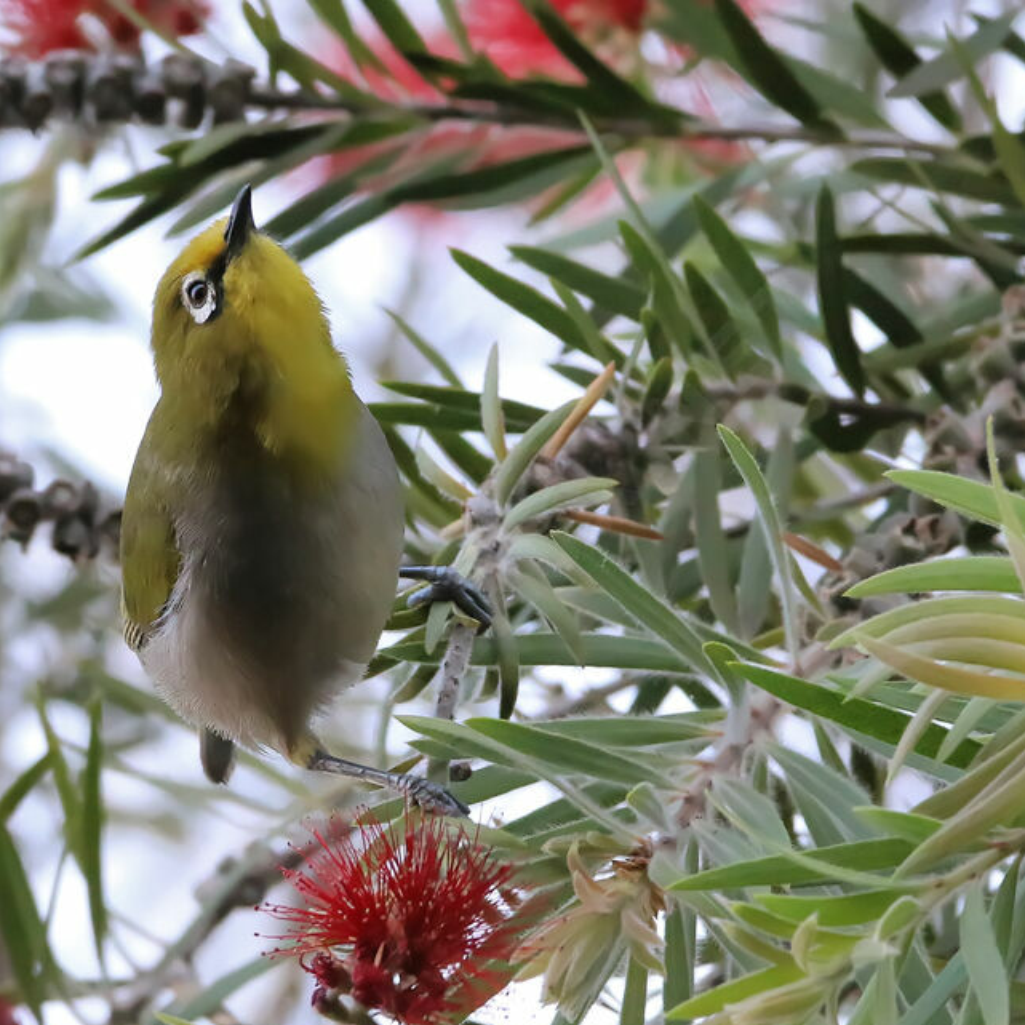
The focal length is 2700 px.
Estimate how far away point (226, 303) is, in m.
0.55
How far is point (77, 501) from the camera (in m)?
0.52
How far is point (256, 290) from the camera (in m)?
0.54
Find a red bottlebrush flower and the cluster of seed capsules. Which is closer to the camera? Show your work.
Red bottlebrush flower: at (403, 920), depth ≈ 36.8 cm
Cluster of seed capsules: at (96, 91), depth ≈ 51.1 cm
Depths: 36.8 < 51.1
Closer: red bottlebrush flower
